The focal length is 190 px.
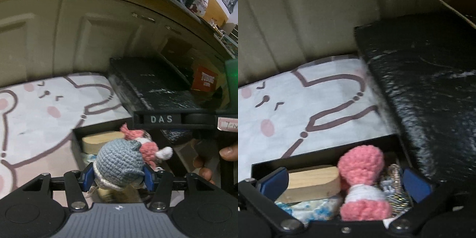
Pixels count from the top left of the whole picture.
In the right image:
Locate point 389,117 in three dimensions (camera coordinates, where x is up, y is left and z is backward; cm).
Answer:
(0.3, -4.6, -26.9)

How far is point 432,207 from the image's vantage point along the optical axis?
65 millimetres

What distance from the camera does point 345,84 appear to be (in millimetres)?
377

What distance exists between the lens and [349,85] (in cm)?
37.5

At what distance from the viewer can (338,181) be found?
22.4 centimetres

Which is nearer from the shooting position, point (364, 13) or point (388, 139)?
point (388, 139)

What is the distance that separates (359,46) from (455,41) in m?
0.18

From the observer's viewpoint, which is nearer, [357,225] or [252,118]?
[357,225]

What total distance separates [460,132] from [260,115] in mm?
356

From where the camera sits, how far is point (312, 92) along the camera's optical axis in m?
0.37

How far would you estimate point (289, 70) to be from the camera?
17.19 inches

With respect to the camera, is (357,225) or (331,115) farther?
(331,115)

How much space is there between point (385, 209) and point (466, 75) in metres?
0.22

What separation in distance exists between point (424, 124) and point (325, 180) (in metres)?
0.14

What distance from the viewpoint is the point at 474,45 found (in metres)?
0.29

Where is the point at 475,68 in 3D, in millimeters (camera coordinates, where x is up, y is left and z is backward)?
(81, -190, -257)

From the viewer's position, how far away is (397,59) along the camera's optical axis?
293mm
